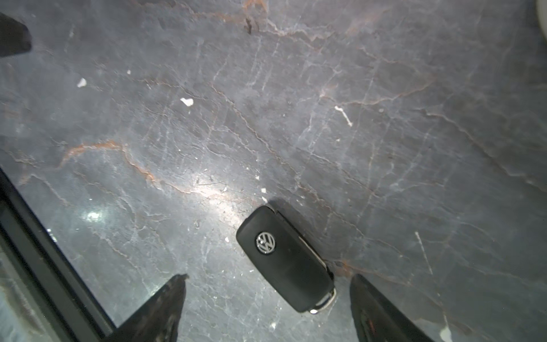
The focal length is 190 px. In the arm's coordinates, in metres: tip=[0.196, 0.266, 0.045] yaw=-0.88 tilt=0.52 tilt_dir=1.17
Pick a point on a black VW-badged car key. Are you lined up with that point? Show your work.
Black VW-badged car key: pixel (291, 266)
Going straight down, the gripper lands at: (278, 260)
Error right in the picture: about 0.008 m
Error up in the picture: about -0.003 m
Picture right, in the arm's axes = (cos(yaw), sin(yaw)) = (cos(-0.88), sin(-0.88)) = (0.637, -0.771)
Picture up, in the arm's axes = (-sin(yaw), cos(yaw)) = (0.771, 0.637)
Move = error right * picture right + error up * picture up = 0.008 * (0.637, -0.771) + (-0.003) * (0.771, 0.637) = (0.003, -0.008) m
Goal = tip + move = (0.196, 0.266) + (0.003, -0.008) = (0.199, 0.258) m
Distance to move = sqrt(0.003^2 + (-0.008)^2) = 0.009 m
Lined up (within 0.02 m)? 0.009 < 0.02, so yes
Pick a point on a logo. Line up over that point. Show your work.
Logo: pixel (265, 239)
Going straight down, the gripper lands at: (278, 260)
Error right in the picture: about -0.008 m
Error up in the picture: about 0.011 m
Picture right, in the arm's axes = (cos(yaw), sin(yaw)) = (cos(-0.88), sin(-0.88)) = (0.637, -0.771)
Picture up, in the arm's axes = (-sin(yaw), cos(yaw)) = (0.771, 0.637)
Move = error right * picture right + error up * picture up = -0.008 * (0.637, -0.771) + 0.011 * (0.771, 0.637) = (0.003, 0.013) m
Goal = tip + move = (0.196, 0.266) + (0.003, 0.013) = (0.199, 0.279) m
Distance to move = sqrt(0.003^2 + 0.013^2) = 0.013 m
Lined up already (within 0.02 m)? 0.013 < 0.02, so yes
